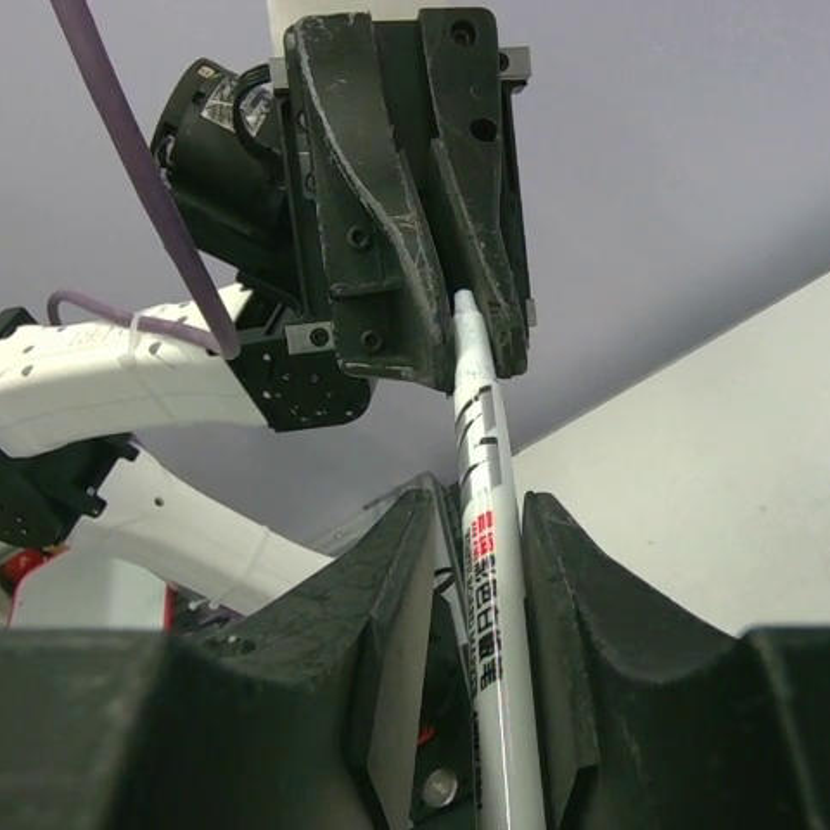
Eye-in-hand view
The side-to-side move that centers the gripper on the white marker is 0.5 centimeters right.
Along the camera's viewing axis, the white marker is 10.1 centimeters out.
